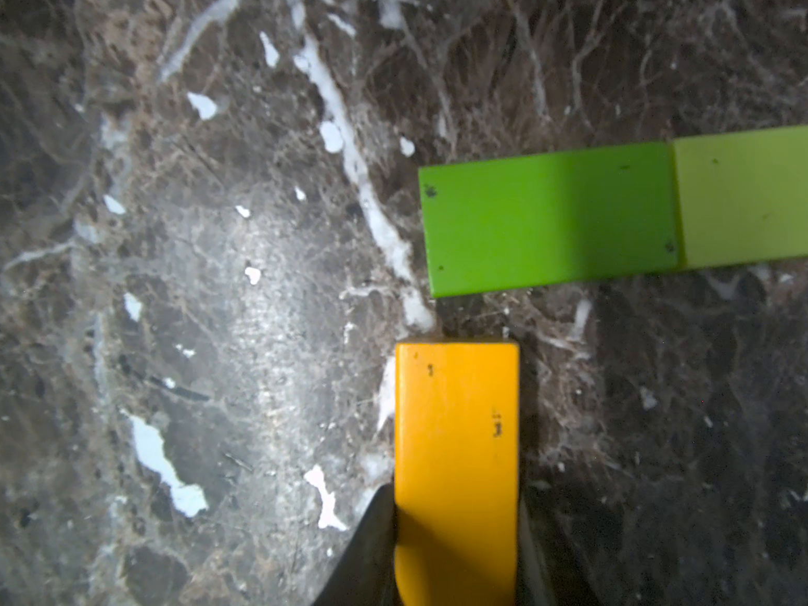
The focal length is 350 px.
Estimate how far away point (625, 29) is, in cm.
9.8
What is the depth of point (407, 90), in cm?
9.7
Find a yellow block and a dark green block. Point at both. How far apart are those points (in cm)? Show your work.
Yellow block: pixel (456, 414), depth ≈ 8.2 cm
Dark green block: pixel (547, 219), depth ≈ 8.4 cm
Offset in the image plane ≈ 4.8 cm
Depth offset = 8.4 - 8.2 = 0.2 cm
Straight-line distance = √(offset in the image plane² + depth offset²) = √(4.8² + 0.2²) = 4.8 cm
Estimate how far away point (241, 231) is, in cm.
9.6
